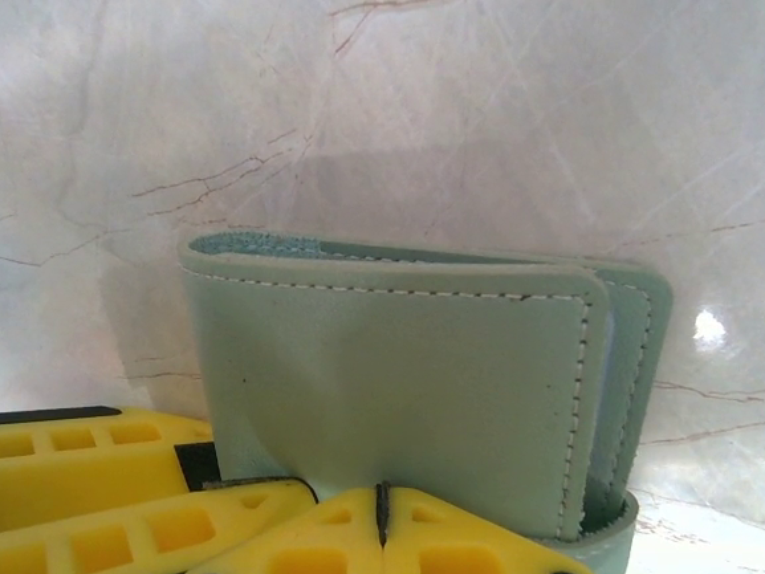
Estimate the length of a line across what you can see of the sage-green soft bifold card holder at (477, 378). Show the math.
Real size ≈ 7.9 cm
Opposite edges: (200, 358), (639, 430)
Size in pixels = √((639 - 200)² + (430 - 358)²) = 445 px
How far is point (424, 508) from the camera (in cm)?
8.0
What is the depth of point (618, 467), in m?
0.089
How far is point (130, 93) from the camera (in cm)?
9.5
